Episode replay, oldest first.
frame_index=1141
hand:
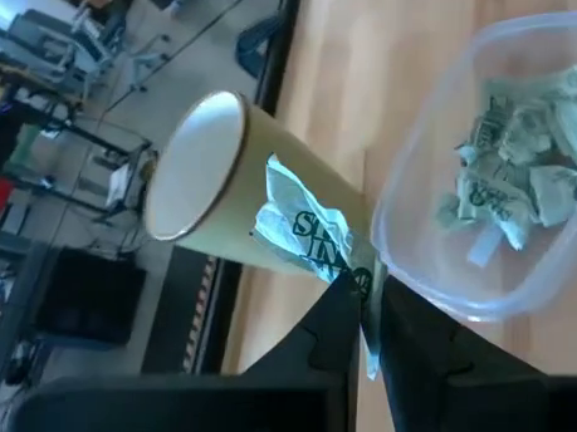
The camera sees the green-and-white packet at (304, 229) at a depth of 4.3 inches.
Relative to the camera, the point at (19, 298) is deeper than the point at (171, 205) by 82.7 inches.
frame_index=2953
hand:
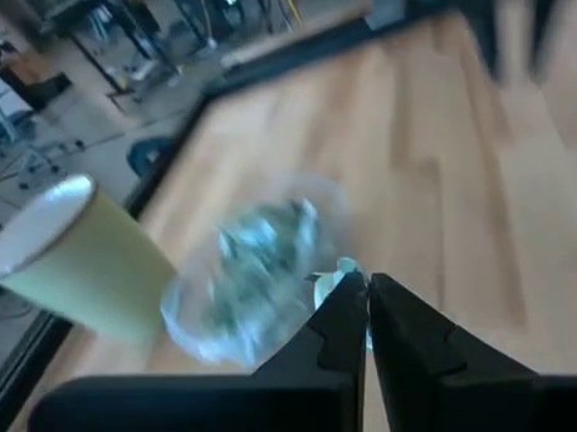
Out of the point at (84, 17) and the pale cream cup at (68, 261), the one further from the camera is the point at (84, 17).
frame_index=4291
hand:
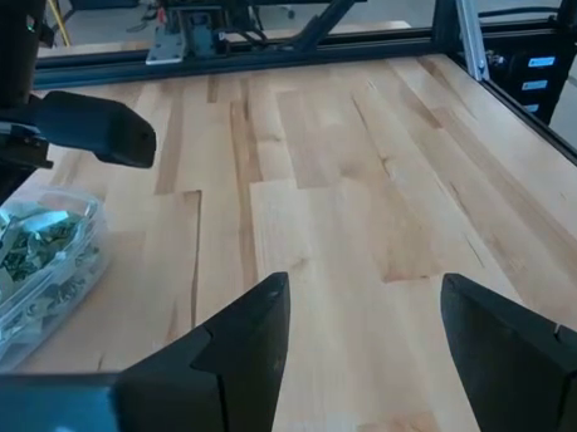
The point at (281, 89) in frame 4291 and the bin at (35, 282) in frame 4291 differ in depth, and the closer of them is the bin at (35, 282) in frame 4291.
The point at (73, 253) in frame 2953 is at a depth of 11.2 inches.
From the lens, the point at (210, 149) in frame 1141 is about 8.9 inches away.
